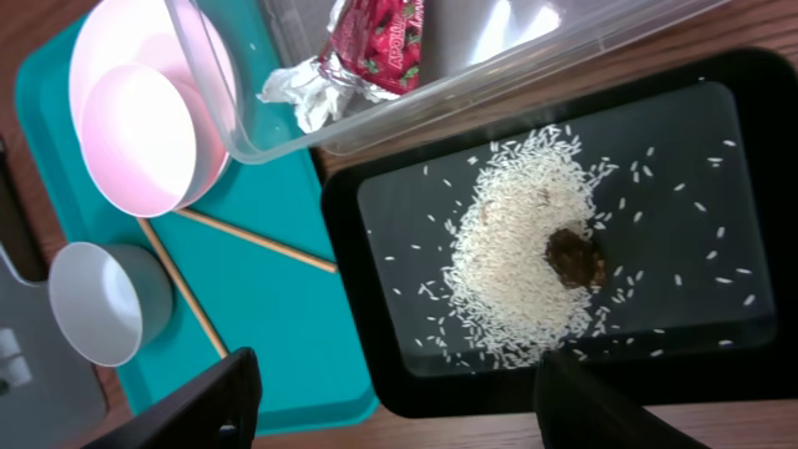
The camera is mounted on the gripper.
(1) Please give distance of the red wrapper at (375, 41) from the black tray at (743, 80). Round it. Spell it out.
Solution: Twenty-one centimetres.
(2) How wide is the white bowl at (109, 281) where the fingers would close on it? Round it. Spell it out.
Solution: Eleven centimetres.
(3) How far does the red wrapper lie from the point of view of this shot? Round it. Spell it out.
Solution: Twenty-four centimetres.
